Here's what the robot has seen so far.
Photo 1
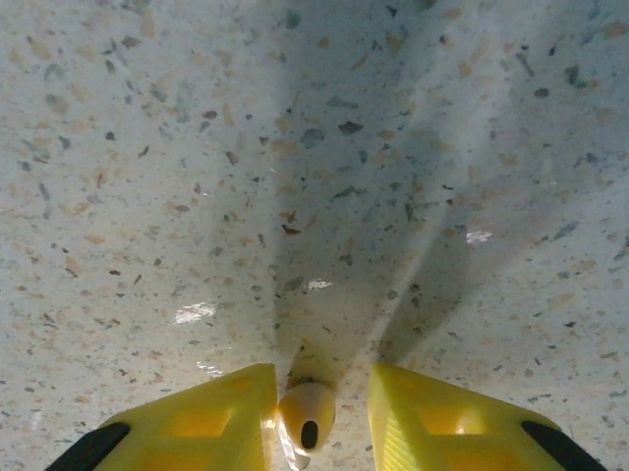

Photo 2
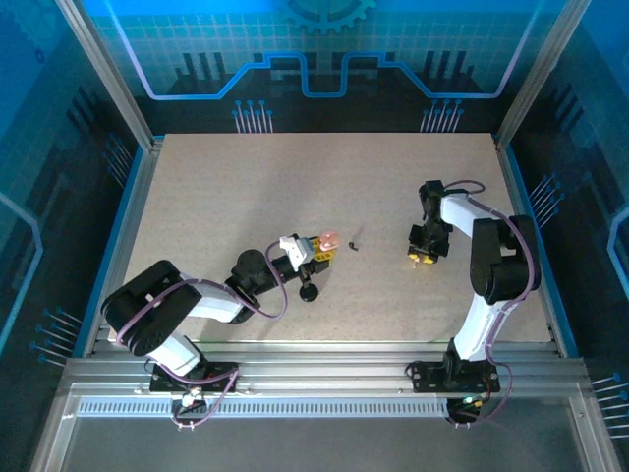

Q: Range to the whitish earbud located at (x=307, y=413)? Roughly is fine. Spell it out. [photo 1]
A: eighty-six millimetres
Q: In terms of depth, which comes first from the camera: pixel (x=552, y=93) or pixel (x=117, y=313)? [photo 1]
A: pixel (x=552, y=93)
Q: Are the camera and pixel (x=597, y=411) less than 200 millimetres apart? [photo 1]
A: yes
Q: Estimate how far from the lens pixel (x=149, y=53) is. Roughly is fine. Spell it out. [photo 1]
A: sixty-one millimetres
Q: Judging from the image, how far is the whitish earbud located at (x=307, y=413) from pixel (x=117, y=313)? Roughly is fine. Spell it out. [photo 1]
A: forty-nine millimetres
